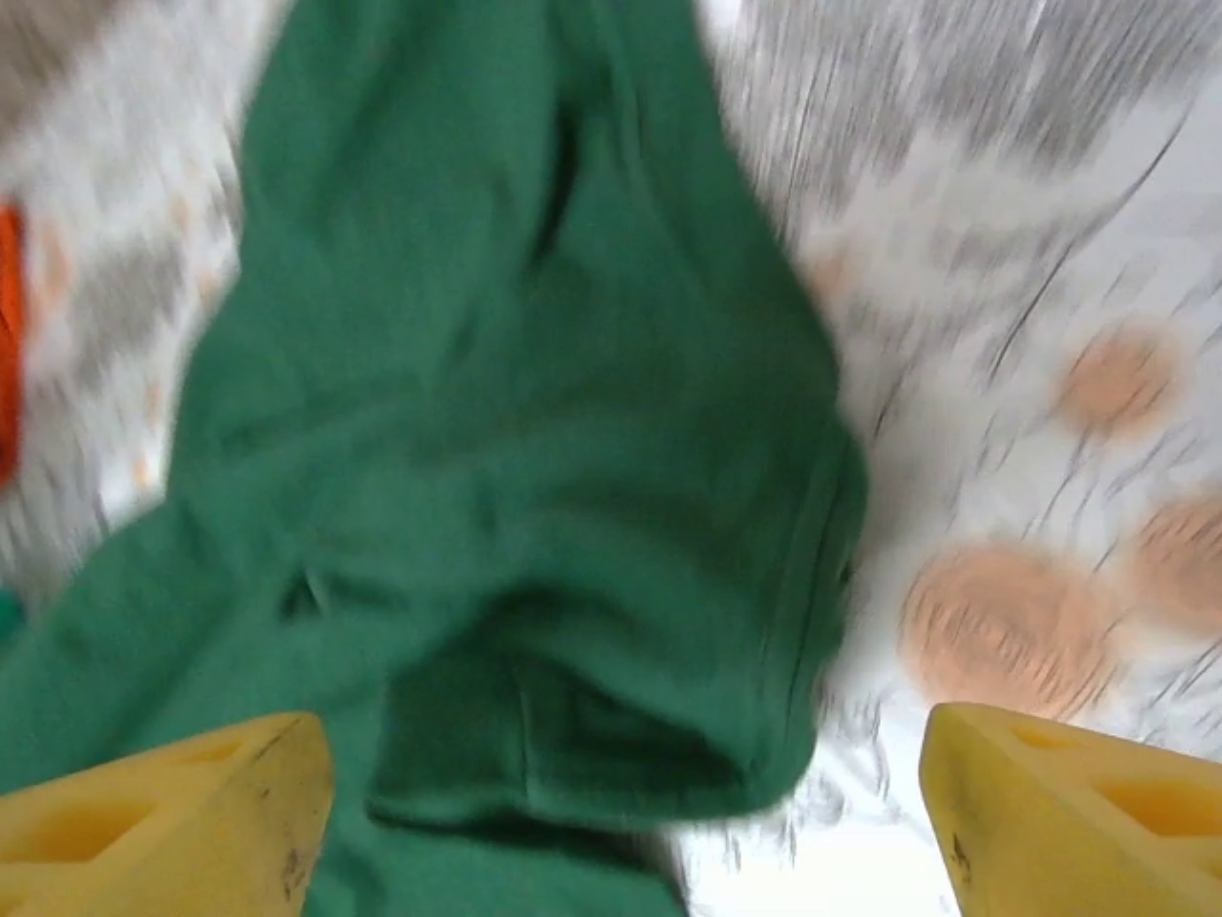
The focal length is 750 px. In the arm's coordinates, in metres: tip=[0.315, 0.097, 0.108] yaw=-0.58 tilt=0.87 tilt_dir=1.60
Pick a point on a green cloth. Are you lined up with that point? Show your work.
Green cloth: pixel (510, 511)
Going straight down, the gripper lands at: (847, 692)
Gap right in the image: about -0.063 m
Gap up in the image: about 0.043 m
Image right, in the arm's axes = (cos(yaw), sin(yaw)) = (cos(-0.58), sin(-0.58)) = (0.836, -0.548)
Image up, in the arm's axes = (-sin(yaw), cos(yaw)) = (0.548, 0.836)
Move = gap right * image right + gap up * image up = -0.063 * (0.836, -0.548) + 0.043 * (0.548, 0.836) = (-0.029, 0.070) m
Goal = tip + move = (0.315, 0.097) + (-0.029, 0.070) = (0.286, 0.167) m
Distance to move = sqrt((-0.029)^2 + 0.070^2) = 0.076 m
Lined up (within 0.02 m)? 0.076 >= 0.02, so no
